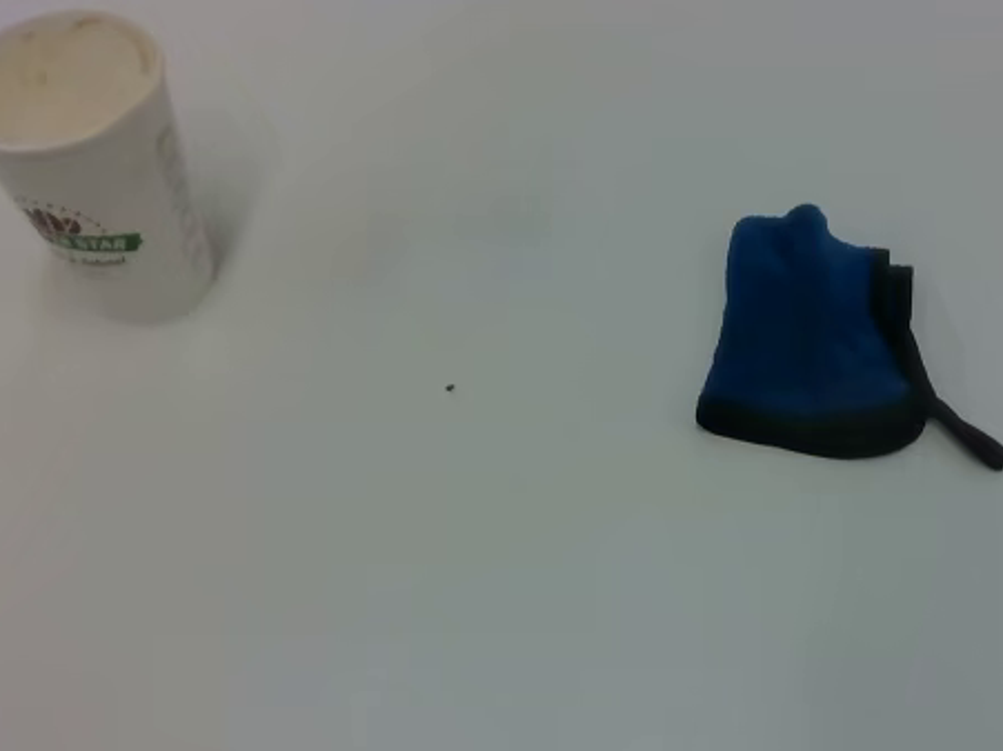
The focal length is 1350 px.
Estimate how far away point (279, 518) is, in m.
0.567
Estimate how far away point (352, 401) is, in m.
0.599
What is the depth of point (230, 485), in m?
0.578
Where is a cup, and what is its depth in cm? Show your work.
Location: (61, 105)
Endpoints: (29, 219), (170, 111)
Apparent size = sqrt((170 - 29)**2 + (219 - 111)**2) = 178 px
True size ~ 7.5 cm
Depth = focal length * true size / apparent size = 1350 * 7.5 / 178 = 56.9 cm
